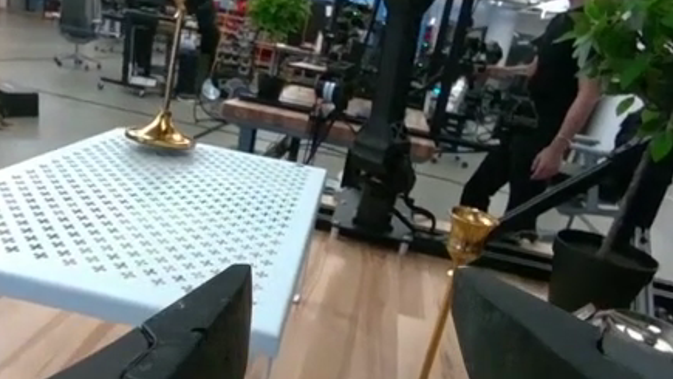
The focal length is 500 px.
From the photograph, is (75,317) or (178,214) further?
(75,317)

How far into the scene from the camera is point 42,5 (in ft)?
14.255

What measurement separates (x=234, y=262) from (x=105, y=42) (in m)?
4.874

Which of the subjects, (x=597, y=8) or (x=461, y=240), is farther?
(x=597, y=8)

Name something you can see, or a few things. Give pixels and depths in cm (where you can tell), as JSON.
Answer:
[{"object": "slim gold candlestick", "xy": [163, 130], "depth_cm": 47.6}, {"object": "person", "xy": [553, 67]}]

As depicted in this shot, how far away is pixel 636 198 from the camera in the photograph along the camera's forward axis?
72.1 centimetres

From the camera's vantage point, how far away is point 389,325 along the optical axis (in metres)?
0.543

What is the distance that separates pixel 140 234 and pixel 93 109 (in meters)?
4.601

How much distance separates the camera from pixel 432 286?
2.155ft

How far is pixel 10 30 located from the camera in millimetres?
4313

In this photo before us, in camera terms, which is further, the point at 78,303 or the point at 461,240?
the point at 461,240

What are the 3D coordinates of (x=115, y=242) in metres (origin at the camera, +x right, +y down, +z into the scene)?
(-0.129, 0.031, 0.283)

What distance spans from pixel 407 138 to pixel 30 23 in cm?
492.1

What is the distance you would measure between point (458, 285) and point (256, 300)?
16.2cm

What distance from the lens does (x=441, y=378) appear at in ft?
1.551

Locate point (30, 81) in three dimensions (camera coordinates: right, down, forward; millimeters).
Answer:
(-2635, -932, 4175)

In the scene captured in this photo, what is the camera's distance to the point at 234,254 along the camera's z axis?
0.296 m

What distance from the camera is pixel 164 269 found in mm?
262
